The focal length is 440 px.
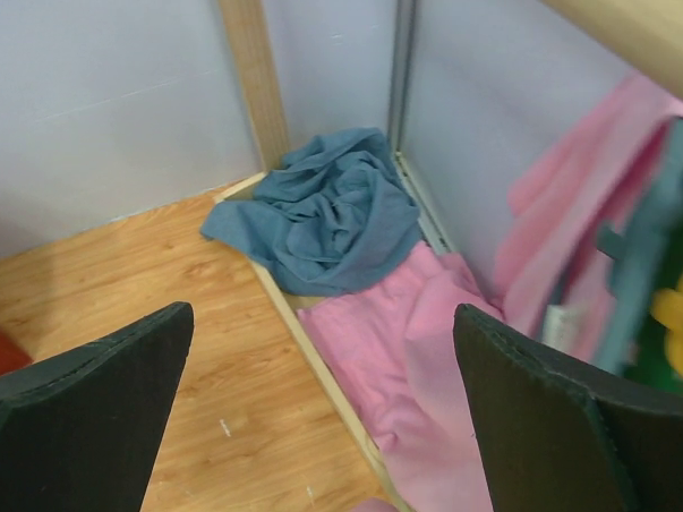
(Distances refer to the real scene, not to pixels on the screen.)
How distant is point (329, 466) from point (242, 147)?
0.511m

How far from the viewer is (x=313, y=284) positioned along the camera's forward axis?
651 millimetres

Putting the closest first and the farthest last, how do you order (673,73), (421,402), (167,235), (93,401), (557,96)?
(93,401) → (673,73) → (557,96) → (421,402) → (167,235)

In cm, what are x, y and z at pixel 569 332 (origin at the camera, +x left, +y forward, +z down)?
(-10.1, 19.5, 3.4)

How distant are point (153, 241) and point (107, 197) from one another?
0.102m

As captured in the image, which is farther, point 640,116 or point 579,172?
point 579,172

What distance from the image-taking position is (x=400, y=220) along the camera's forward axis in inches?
25.33

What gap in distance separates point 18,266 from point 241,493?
54.0 cm

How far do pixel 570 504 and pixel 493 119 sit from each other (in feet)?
1.687

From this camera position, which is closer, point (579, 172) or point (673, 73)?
point (673, 73)

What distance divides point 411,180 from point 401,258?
215 millimetres

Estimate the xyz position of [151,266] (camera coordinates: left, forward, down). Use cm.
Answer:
(31.7, 73.1, 1.8)

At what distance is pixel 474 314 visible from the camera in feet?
0.440

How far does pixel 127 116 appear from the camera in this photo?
614mm

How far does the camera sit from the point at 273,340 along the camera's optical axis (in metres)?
0.663

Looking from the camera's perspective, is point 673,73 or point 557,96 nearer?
point 673,73

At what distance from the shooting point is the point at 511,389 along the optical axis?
0.336ft

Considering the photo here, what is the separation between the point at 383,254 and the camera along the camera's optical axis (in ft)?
2.082

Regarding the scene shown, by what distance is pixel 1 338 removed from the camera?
2.086ft

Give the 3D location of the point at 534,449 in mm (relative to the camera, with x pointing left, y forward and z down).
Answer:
(-40, 91, 40)

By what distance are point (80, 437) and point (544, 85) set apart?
464 mm

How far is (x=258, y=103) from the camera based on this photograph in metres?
0.590

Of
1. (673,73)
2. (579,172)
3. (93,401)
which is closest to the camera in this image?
(93,401)
